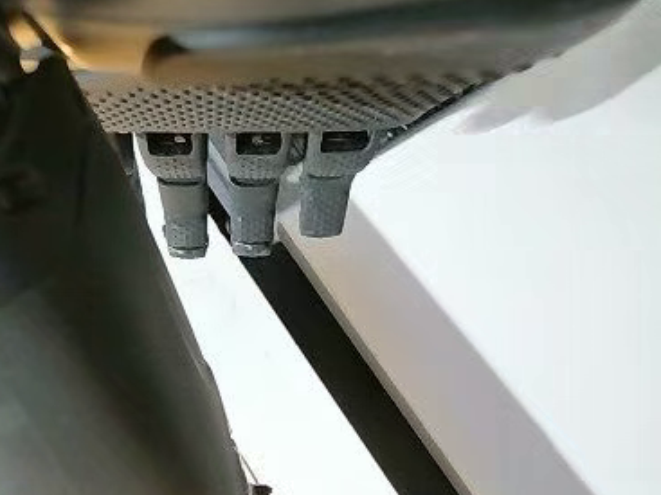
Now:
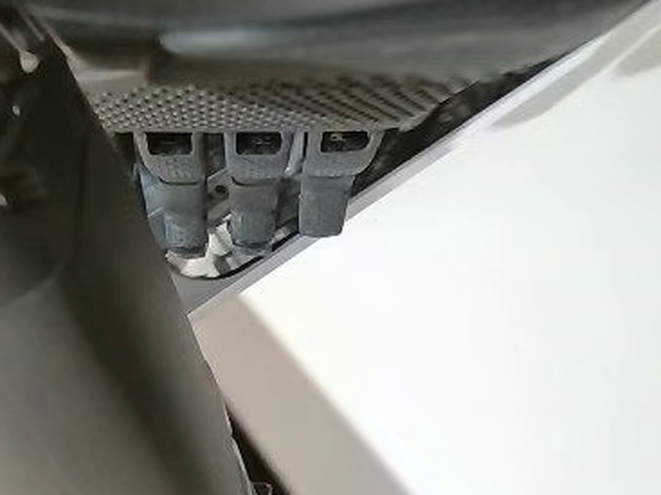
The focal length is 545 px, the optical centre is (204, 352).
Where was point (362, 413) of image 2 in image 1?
[461, 309]
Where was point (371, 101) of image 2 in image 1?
on the gripper
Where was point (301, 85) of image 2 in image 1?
on the gripper
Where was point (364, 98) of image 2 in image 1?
on the gripper
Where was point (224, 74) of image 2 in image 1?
on the gripper
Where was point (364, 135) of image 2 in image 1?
on the gripper
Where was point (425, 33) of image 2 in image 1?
on the gripper
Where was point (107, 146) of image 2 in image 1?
on the gripper
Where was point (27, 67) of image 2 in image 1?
on the gripper
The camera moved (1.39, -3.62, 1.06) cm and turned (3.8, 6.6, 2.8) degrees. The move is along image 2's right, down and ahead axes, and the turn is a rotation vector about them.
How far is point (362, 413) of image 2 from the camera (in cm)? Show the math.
Match in image 1: (461, 309)
Lens distortion: small
Corrected for the turn = (461, 309) rotated by (-3.8, -6.6, -2.8) degrees = (386, 336)
Parallax in y = 336 − 413 = -77 px
Pixels from centre = 336 − 352 = -16 px
Depth = (focal length × move down − pixels from centre × move ahead) ÷ parallax = (545 × (-3.62) − (-16) × 1.06) ÷ (-77) = (-1972.9 − (-16.96)) ÷ (-77) = -1955.94 ÷ (-77) = 25.4 cm
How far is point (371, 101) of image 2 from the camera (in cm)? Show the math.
Match in image 1: it moves with the camera, so can't triangulate
Depth ≈ 8.3 cm
